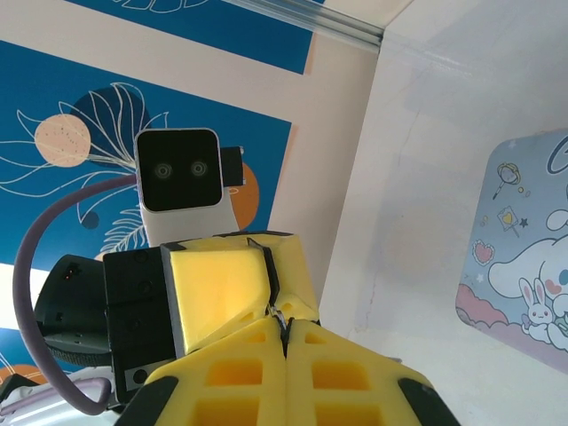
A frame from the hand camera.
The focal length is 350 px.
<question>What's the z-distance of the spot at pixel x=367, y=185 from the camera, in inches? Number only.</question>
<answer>24.1</answer>
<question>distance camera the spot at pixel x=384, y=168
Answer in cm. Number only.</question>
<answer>56.6</answer>
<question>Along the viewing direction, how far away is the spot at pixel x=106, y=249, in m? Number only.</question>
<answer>0.695</answer>
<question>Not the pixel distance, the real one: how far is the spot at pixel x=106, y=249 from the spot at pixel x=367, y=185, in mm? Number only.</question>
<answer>525</answer>
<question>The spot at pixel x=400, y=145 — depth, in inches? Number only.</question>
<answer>20.8</answer>
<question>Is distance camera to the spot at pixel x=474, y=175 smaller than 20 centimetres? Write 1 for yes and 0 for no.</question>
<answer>0</answer>
